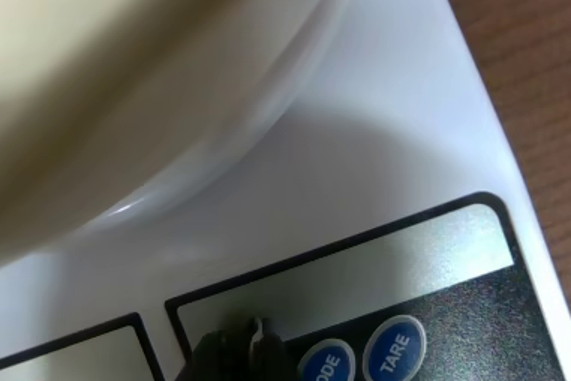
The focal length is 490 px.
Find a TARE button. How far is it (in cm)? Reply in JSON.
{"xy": [394, 351], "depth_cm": 9.3}
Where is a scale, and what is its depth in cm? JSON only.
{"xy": [361, 237], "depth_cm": 9.4}
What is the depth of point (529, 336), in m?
0.092
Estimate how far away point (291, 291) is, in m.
0.094
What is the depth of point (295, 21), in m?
0.093
